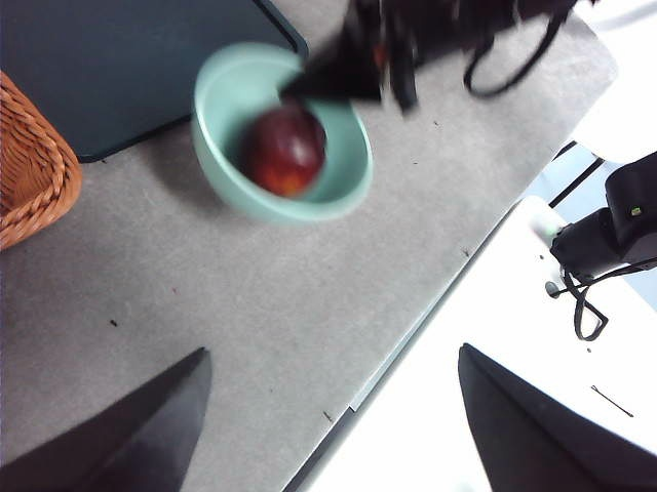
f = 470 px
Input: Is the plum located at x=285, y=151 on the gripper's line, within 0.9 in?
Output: no
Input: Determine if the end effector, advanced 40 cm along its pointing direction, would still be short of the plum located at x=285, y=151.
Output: no
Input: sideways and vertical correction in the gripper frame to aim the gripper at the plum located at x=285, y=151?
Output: 1.4 in to the left / 0.8 in up
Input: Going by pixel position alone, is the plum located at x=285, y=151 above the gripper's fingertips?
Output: yes
